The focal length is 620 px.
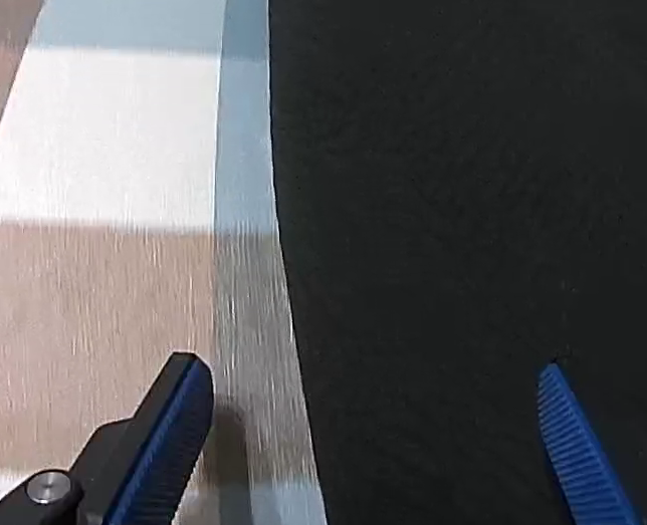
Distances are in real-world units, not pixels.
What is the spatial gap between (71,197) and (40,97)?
0.135 feet

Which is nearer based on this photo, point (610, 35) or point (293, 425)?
point (293, 425)

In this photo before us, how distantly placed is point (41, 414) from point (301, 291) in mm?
72

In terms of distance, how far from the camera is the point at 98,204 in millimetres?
164

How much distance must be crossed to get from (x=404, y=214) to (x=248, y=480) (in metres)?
0.082

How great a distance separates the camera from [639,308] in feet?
0.561

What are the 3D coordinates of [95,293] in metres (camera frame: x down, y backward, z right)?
(0.009, -0.152, -0.059)

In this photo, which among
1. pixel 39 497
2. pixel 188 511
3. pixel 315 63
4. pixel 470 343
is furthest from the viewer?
pixel 315 63

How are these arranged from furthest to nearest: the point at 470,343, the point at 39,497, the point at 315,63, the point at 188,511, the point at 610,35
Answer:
1. the point at 610,35
2. the point at 315,63
3. the point at 470,343
4. the point at 188,511
5. the point at 39,497

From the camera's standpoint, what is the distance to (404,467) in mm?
136

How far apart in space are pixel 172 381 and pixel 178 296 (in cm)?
4.9

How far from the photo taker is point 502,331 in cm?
15.8

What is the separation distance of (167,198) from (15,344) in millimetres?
59

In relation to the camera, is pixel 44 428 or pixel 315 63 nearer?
pixel 44 428

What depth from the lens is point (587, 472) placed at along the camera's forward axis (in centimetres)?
9.3

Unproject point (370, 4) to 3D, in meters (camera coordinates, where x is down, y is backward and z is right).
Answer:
(-0.090, -0.202, 0.015)

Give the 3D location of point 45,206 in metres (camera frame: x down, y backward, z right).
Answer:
(-0.014, -0.161, -0.078)

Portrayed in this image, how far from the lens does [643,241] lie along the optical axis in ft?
0.601

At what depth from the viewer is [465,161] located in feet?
0.597

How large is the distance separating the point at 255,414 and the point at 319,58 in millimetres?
110

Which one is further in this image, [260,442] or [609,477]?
[260,442]

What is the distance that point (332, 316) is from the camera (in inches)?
5.98

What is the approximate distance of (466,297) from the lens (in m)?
0.160
